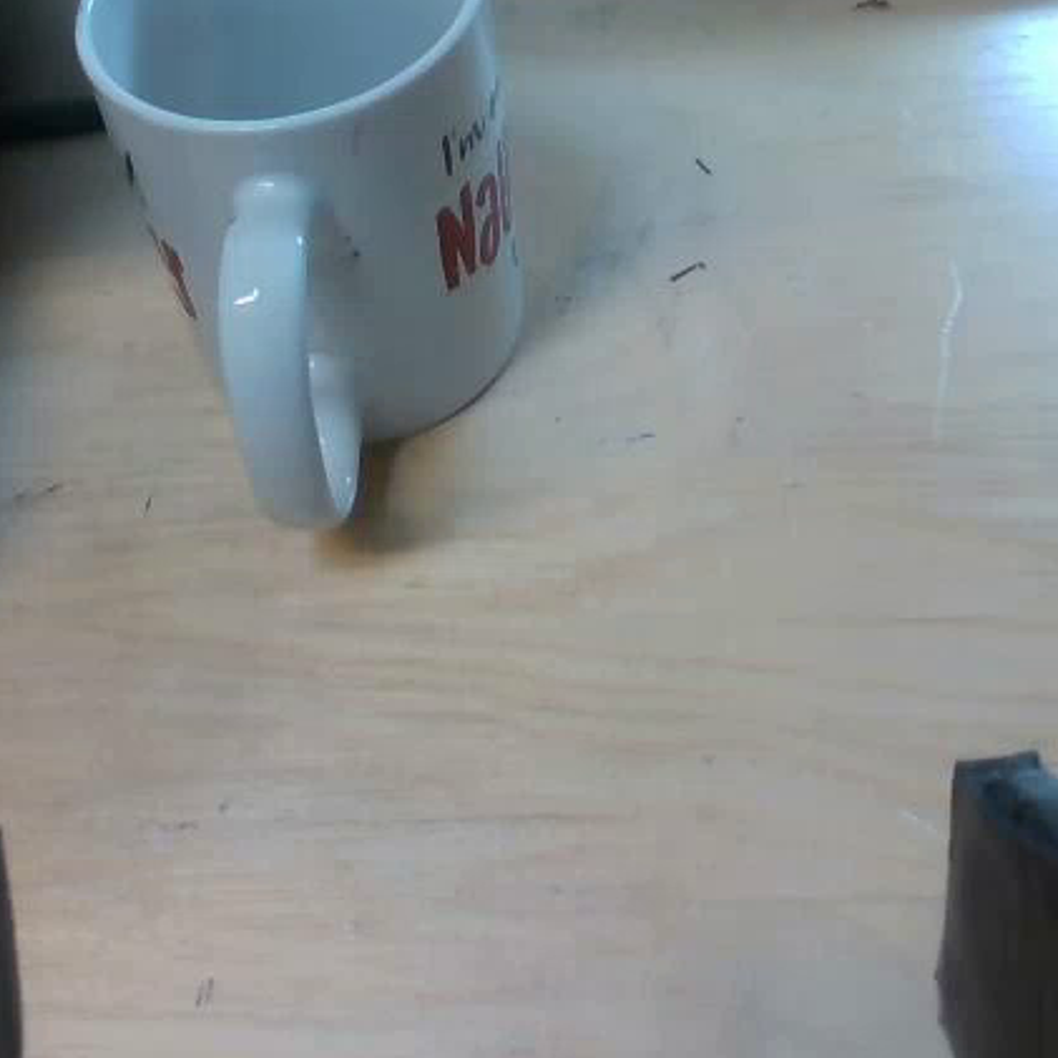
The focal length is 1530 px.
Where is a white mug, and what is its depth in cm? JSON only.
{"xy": [315, 174], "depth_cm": 28.7}
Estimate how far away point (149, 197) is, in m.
0.311
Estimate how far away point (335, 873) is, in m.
0.298
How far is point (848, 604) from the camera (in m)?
0.316
